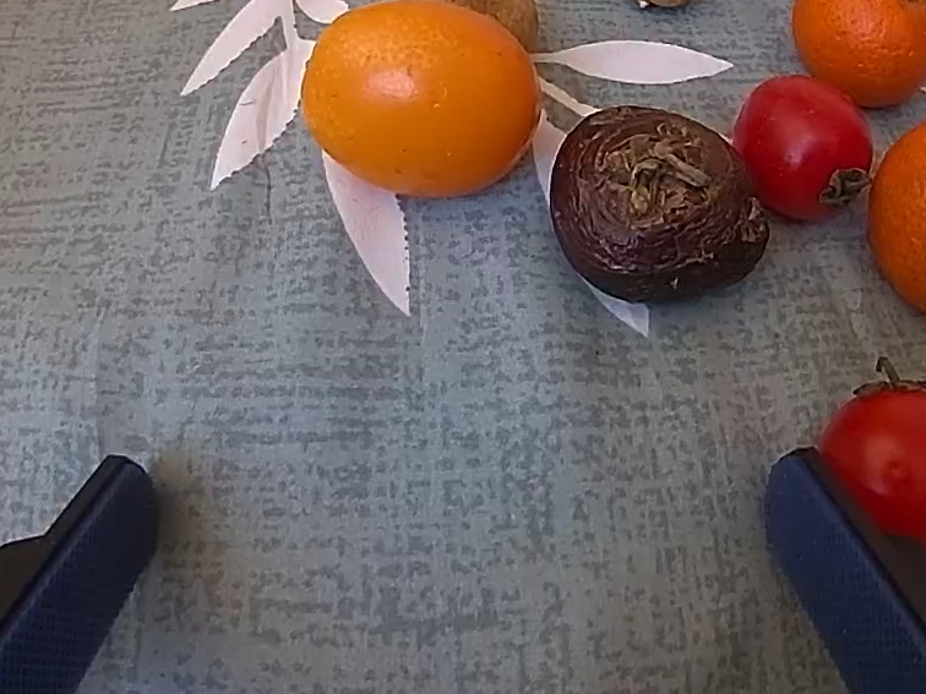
Which should a helper touch first if told to work through the objects from left to right in this photo, the red fruit at 799,132 or the large orange at 418,93?
=> the large orange
Counting pixel columns from the left edge, does the red fruit at 799,132 come before the middle column?
=> no
